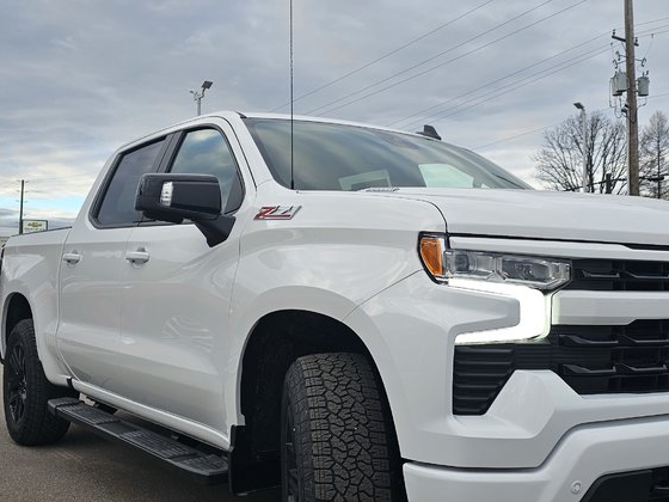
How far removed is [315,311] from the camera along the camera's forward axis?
8.53 ft

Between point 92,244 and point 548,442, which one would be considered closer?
point 548,442

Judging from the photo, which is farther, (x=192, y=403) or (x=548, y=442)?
(x=192, y=403)

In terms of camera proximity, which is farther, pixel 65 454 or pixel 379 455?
pixel 65 454

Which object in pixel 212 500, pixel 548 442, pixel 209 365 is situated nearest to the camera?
pixel 548 442

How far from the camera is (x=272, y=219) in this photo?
2935 mm

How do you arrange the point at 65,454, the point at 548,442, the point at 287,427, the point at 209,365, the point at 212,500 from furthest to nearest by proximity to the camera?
1. the point at 65,454
2. the point at 212,500
3. the point at 209,365
4. the point at 287,427
5. the point at 548,442

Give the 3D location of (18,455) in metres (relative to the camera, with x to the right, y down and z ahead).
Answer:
(-1.84, 1.20, 5.19)

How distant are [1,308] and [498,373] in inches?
177

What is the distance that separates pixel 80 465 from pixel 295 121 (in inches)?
96.9

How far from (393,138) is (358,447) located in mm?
1938

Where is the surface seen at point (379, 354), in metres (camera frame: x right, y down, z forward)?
(0.12, 0.28, 2.34)

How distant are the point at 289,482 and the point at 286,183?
1.07 metres

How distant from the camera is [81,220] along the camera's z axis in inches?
190

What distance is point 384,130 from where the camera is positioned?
406cm

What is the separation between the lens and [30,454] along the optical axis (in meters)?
5.21

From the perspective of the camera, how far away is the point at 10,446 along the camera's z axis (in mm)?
5485

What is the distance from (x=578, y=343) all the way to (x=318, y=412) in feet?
2.50

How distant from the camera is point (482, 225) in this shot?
2.24m

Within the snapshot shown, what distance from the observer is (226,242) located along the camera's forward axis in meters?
3.18

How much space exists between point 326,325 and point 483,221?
75cm

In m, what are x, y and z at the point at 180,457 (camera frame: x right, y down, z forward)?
(-0.58, 0.79, 3.34)

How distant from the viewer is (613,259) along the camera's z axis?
2.24 m
